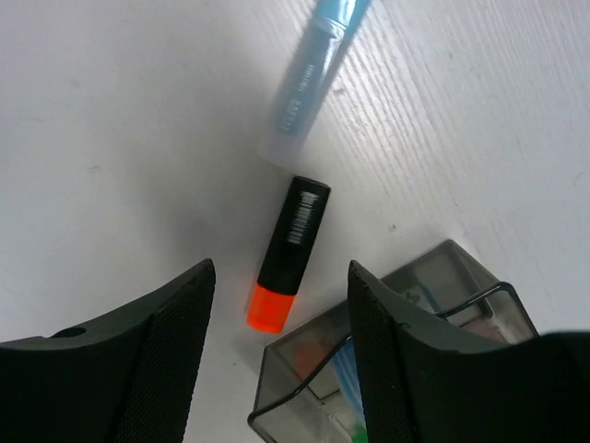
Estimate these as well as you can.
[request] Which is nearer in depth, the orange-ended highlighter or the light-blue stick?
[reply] the light-blue stick
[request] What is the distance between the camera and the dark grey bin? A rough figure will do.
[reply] 20 centimetres
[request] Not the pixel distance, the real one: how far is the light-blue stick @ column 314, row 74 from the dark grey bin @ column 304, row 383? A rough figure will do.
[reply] 17 centimetres
